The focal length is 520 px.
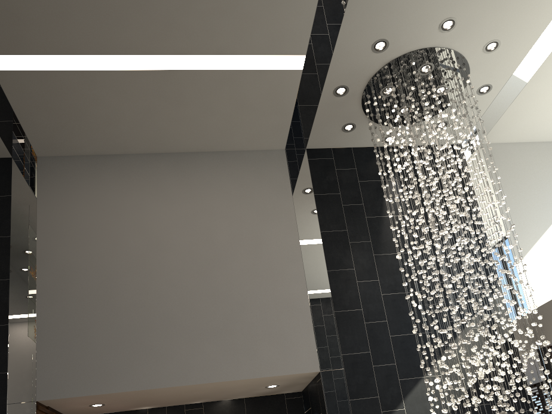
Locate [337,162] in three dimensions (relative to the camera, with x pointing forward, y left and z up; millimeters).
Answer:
(7449, -849, 587)

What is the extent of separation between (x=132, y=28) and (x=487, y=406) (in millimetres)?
5692

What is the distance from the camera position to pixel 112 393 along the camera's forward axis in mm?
5508

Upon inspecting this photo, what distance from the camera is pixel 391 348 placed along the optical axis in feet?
20.2

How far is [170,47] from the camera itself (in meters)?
5.75

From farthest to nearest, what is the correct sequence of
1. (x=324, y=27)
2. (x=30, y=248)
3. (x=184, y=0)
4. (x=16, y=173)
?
(x=16, y=173), (x=30, y=248), (x=324, y=27), (x=184, y=0)

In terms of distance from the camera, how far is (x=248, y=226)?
6771mm

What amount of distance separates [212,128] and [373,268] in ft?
8.88

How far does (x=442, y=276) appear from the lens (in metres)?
6.08

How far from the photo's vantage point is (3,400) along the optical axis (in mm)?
5304

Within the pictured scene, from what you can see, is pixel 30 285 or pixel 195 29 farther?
pixel 30 285

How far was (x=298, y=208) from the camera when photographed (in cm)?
700

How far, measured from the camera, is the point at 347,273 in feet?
21.7

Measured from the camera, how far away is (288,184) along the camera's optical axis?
23.5 ft

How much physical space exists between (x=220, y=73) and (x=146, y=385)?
356 centimetres

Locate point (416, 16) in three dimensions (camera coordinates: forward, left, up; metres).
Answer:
(5.83, -1.44, 1.89)

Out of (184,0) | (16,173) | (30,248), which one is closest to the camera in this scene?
(184,0)

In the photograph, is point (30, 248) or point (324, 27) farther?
point (30, 248)

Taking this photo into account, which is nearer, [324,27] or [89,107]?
[324,27]

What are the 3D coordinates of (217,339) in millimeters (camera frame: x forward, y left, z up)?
(5944, 695, -1541)

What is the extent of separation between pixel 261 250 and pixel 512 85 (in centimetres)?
377

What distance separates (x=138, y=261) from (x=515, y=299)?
4900mm

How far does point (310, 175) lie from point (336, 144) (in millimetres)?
609
